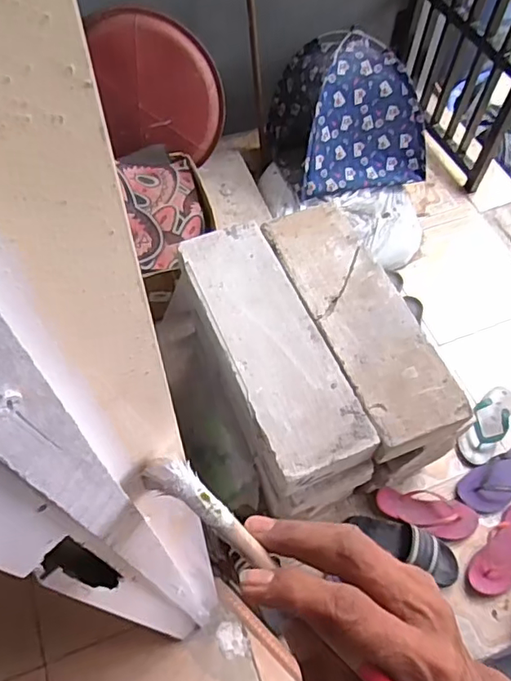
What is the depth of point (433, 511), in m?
1.301
